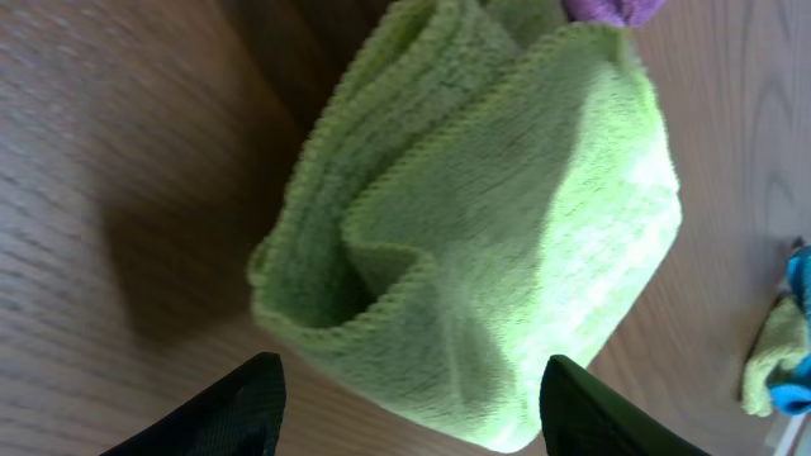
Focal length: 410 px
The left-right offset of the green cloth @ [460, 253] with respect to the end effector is 0.015 meters right.
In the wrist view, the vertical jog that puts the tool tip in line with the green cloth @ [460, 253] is 0.017 meters up.
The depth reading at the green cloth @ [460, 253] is 0.113 meters.
